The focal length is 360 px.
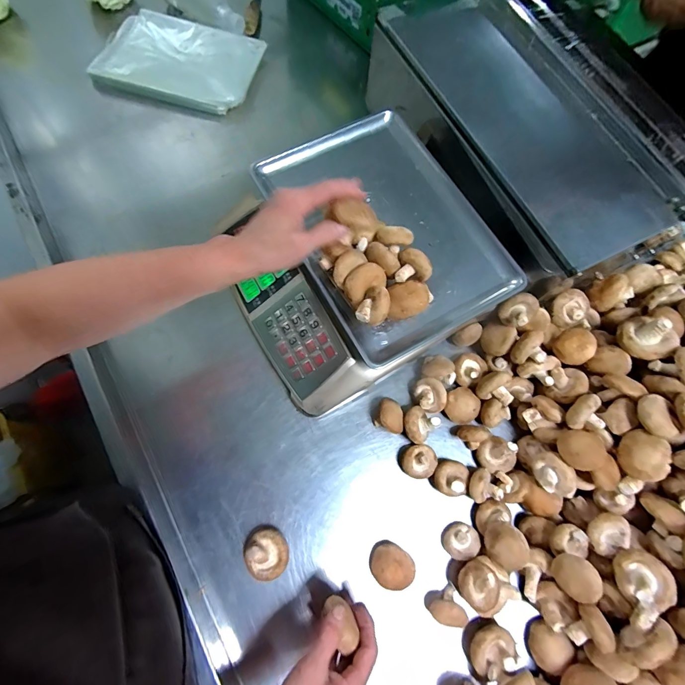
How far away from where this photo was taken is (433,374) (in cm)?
51.0

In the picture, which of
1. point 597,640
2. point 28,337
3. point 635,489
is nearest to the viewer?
point 28,337

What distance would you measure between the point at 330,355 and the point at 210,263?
0.632ft

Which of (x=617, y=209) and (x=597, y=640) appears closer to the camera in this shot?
(x=597, y=640)

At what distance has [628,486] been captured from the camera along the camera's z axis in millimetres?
429

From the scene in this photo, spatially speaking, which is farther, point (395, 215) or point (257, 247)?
point (395, 215)

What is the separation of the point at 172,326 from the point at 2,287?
24.0cm

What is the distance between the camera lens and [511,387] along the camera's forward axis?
521 mm

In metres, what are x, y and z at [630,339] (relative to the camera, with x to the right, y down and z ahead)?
(0.374, -0.004, 0.473)

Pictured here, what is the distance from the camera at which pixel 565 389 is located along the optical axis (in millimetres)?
476

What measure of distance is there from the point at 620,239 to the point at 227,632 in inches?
26.07

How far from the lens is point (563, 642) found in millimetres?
423

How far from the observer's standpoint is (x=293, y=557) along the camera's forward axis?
454 millimetres

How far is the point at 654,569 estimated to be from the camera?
388 millimetres

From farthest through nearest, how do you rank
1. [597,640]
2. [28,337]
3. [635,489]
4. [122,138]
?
[122,138], [635,489], [597,640], [28,337]

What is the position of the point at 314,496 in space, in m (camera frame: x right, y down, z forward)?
(-0.037, 0.205, 0.483)

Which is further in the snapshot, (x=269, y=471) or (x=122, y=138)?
(x=122, y=138)

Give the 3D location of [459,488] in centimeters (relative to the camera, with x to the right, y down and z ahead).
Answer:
(14.6, 18.3, 45.6)

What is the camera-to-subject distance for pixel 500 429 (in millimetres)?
535

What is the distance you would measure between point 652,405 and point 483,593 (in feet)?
0.93

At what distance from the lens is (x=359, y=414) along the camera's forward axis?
1.714 ft

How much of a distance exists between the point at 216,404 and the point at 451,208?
436mm

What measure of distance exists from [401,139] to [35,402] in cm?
126.0
